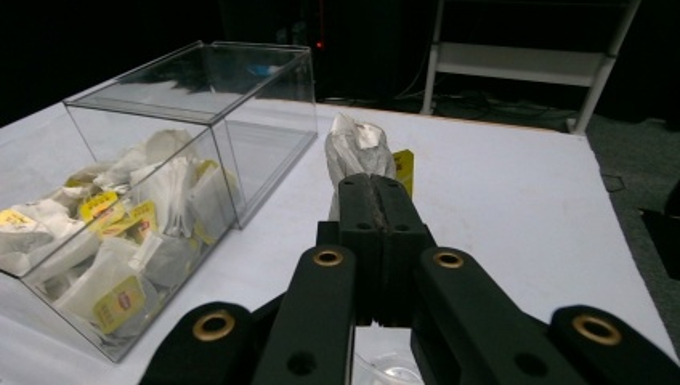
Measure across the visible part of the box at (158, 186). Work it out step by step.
Real size ≈ 17.7 cm
Opposite edges: (66, 99), (218, 242)
Size in the image = sqrt((218 - 66)^2 + (242 - 99)^2) = 209 px
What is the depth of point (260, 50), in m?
0.400
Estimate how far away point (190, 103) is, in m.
0.424
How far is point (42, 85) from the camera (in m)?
1.043
